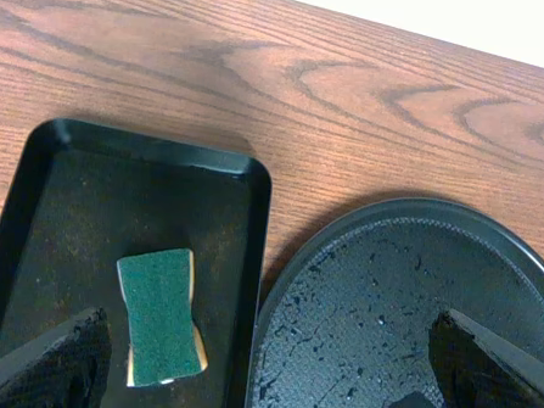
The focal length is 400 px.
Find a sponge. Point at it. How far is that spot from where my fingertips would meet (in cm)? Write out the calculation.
Where the fingertips would meet: at (266, 329), depth ≈ 9.5 cm
Sponge: at (166, 358), depth ≈ 27.8 cm
Ahead = object depth − fingertip depth = 27.8 − 9.5 = 18.3 cm
Right of the fingertips ≈ -7.3 cm
Down from the fingertips ≈ 8.6 cm
Distance = √(ahead² + right² + down²) = √(18.3² + (-7.3)² + 8.6²) = 21.5 cm
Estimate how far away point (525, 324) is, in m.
0.39
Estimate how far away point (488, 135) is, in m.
0.47
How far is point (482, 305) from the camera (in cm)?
38.9
